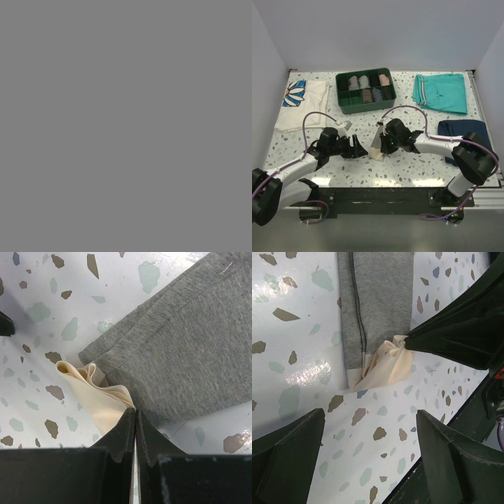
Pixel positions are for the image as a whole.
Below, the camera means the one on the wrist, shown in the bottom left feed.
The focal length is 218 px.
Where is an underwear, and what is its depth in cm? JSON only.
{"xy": [221, 345], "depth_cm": 14.0}
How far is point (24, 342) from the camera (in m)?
0.196
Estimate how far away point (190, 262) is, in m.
0.135
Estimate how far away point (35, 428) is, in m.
0.217
